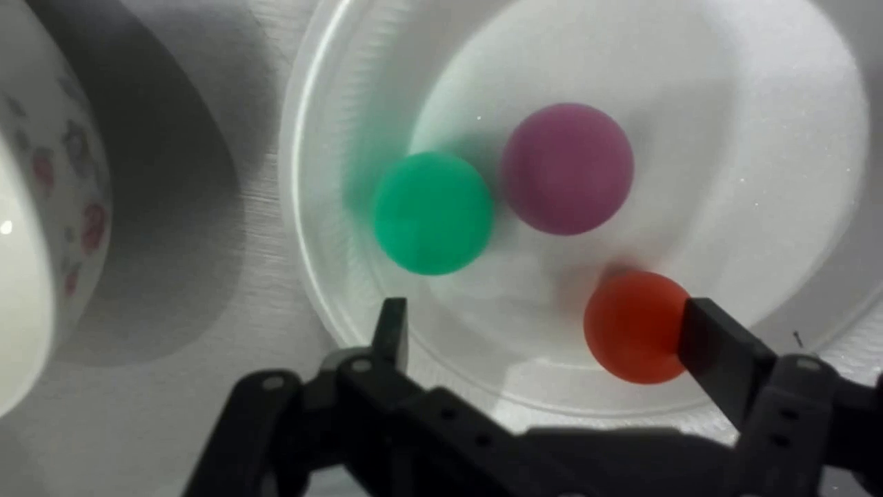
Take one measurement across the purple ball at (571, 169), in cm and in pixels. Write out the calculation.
Real size ~ 3.9 cm
Opposite edges: (501, 169), (634, 169)
Size in pixels = 634 - 501 = 133 px
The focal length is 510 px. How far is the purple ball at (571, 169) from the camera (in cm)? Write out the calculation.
Depth = focal length * real size / size in pixels = 510 * 3.9 / 133 = 15.0 cm
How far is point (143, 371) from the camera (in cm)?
24.8
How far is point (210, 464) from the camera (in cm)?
8.6
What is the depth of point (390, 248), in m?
0.164
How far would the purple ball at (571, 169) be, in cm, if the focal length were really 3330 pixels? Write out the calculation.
Depth = focal length * real size / size in pixels = 3330 * 3.9 / 133 = 97.6 cm
